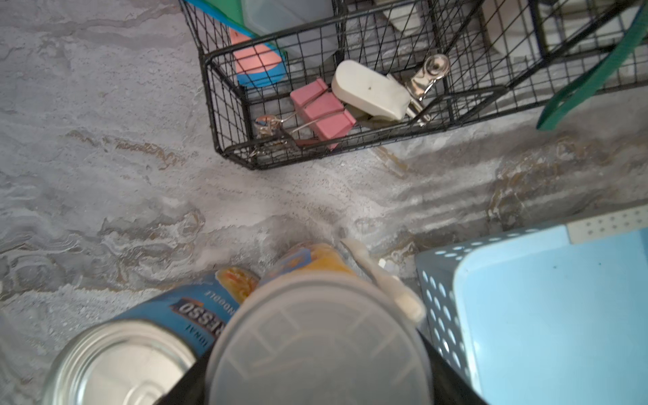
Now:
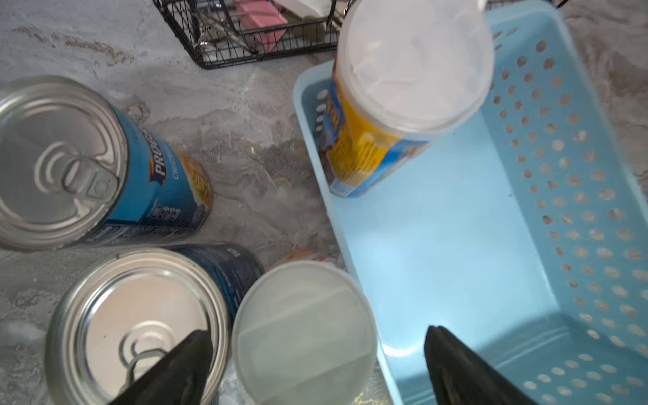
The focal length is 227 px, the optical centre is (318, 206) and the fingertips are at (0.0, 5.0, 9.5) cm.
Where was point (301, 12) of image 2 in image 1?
[372, 112]
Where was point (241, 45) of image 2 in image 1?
[298, 150]
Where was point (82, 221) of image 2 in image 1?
out of view
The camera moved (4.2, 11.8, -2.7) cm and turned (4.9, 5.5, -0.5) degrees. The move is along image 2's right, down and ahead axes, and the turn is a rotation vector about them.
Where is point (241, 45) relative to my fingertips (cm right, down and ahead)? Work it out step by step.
Match in image 1: (298, 150)
Lens distortion: small
Corrected for the turn = (298, 150) rotated by (-4.9, -5.5, 0.5) degrees = (277, 169)
Disparity in y = 169 - 45 = 124 px
Pixels from centre = 169 - 206 = -37 px
Depth = (focal length * move down - pixels from centre * move ahead) / disparity = (227 * 11.8 - (-37) * (-2.7)) / 124 = (2678.6 - 99.9) / 124 = 2578.7 / 124 = 20.8 cm
Right of the camera: about -7.1 cm
Down from the camera: about -13.9 cm
Offset = (right, down, depth) - fingertips = (-7.1, -13.9, 20.8) - (0.0, 5.0, 9.5) = (-7.1, -18.9, 11.3) cm
Between the fingers? no
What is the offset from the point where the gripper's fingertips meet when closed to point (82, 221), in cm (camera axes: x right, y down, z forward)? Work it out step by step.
Match in image 1: out of view, so can't triangulate
Depth by eye: about 11.4 cm
Right of the camera = (x - centre x) * depth / focal length = (82 - 318) * 11.4 / 227 = -11.9 cm
Down from the camera = (y - centre y) * depth / focal length = (221 - 206) * 11.4 / 227 = 0.8 cm
Offset = (right, down, depth) - fingertips = (-11.9, 0.8, 11.4) - (0.0, 5.0, 9.5) = (-11.9, -4.2, 1.9) cm
Between the fingers? no
